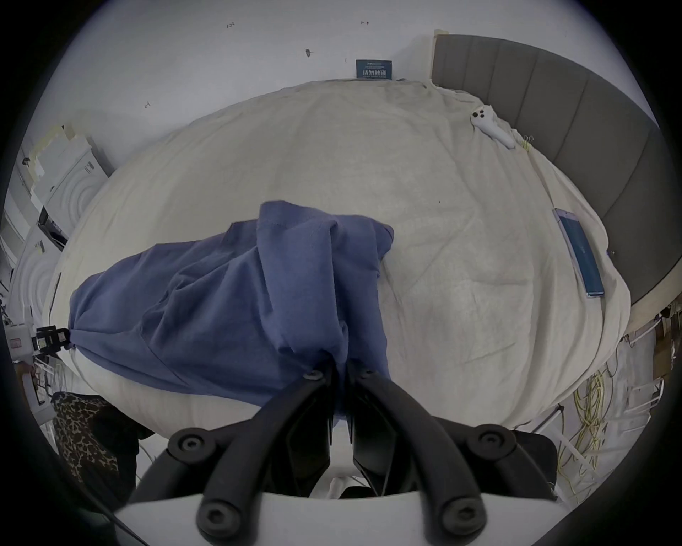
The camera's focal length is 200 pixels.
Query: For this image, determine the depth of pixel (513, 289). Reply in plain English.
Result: 149 millimeters.
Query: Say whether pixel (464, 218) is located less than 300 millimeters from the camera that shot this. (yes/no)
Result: Yes
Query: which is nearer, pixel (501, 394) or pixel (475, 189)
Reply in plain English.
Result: Should be pixel (501, 394).
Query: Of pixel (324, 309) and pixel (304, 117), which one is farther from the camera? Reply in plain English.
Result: I think pixel (304, 117).
